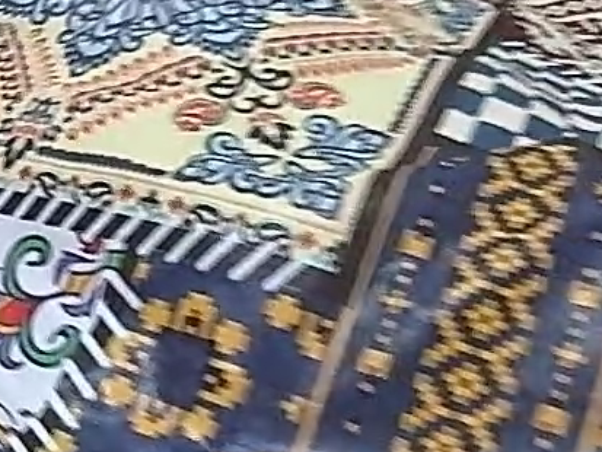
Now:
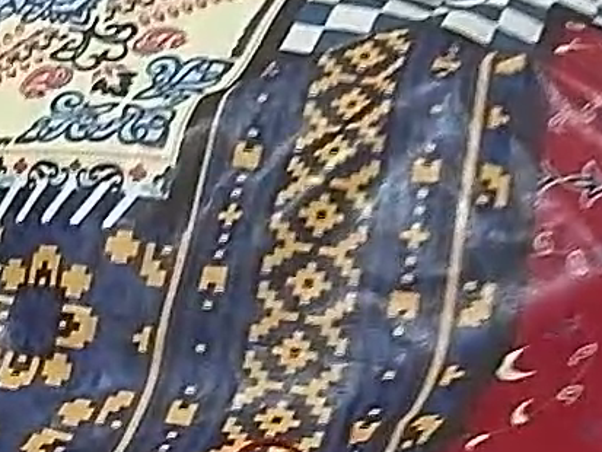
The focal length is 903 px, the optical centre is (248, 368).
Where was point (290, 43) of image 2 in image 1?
[445, 127]
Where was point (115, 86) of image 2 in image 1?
[273, 137]
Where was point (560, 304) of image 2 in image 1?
out of view
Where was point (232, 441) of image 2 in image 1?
out of view
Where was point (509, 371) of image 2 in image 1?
out of view
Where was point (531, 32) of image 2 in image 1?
out of view
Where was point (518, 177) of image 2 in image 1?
out of view
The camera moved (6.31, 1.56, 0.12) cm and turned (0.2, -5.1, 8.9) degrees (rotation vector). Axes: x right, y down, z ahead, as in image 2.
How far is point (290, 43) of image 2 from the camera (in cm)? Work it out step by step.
Same point in image 1: (445, 127)
Lens distortion: too large to triangulate
Depth ≈ 27.5 cm
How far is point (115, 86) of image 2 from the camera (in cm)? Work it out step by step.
Same point in image 1: (273, 137)
Lens distortion: too large to triangulate
Depth ≈ 27.5 cm
